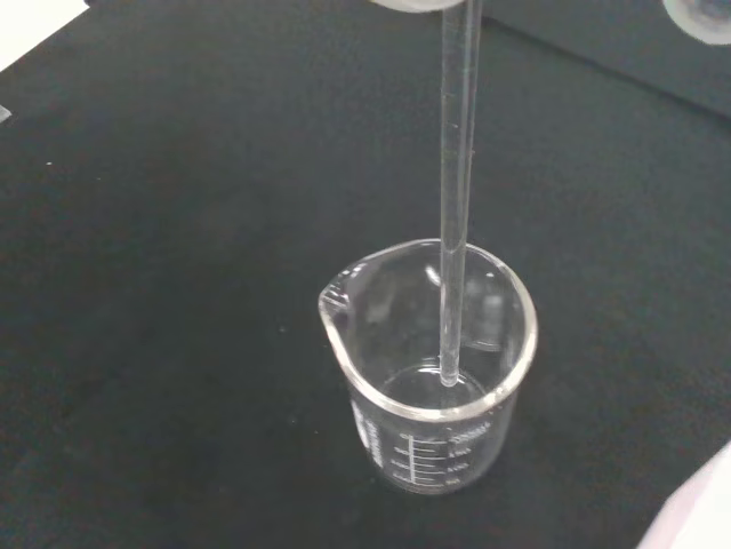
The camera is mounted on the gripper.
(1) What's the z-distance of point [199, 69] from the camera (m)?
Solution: 0.46
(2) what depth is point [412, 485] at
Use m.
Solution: 0.29
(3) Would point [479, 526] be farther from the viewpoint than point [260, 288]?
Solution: nope
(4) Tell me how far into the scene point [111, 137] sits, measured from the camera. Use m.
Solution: 0.43
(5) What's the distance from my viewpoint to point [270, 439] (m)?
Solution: 0.32
